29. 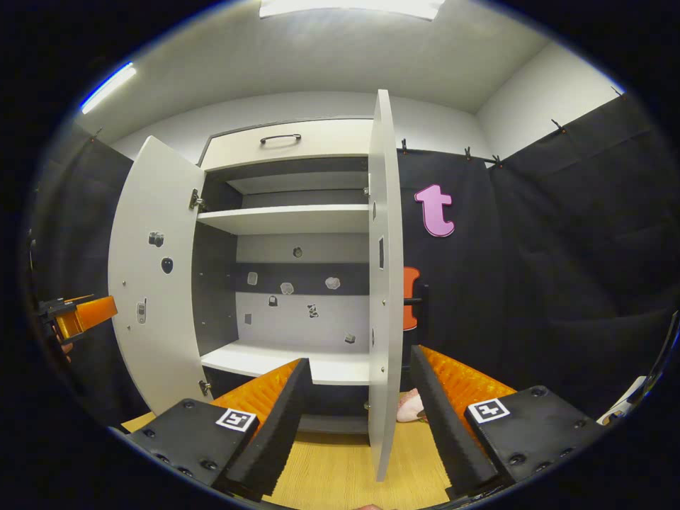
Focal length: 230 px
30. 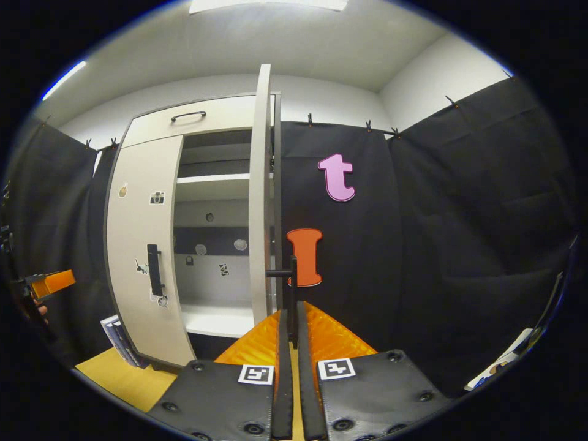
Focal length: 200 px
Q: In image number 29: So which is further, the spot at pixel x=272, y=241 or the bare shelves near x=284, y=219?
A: That would be the spot at pixel x=272, y=241.
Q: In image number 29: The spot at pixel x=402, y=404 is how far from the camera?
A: 0.648 m.
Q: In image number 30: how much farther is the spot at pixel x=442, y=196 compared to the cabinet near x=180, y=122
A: Estimated 0.287 m.
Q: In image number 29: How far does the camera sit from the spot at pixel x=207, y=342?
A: Approximately 0.539 m.
